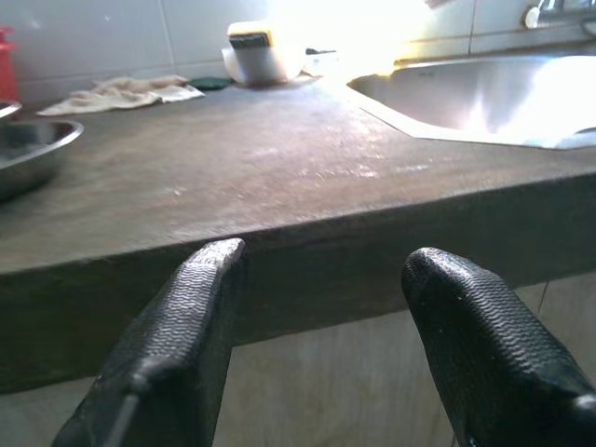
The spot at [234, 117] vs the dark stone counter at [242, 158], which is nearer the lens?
The dark stone counter at [242, 158] is nearer the lens.

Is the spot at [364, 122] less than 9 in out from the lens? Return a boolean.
false

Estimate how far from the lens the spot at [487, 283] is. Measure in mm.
Maybe 74 mm.

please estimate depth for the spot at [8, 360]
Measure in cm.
Maybe 20 cm.

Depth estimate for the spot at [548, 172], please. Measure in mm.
Roughly 221 mm.

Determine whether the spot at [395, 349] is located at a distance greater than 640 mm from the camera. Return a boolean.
false

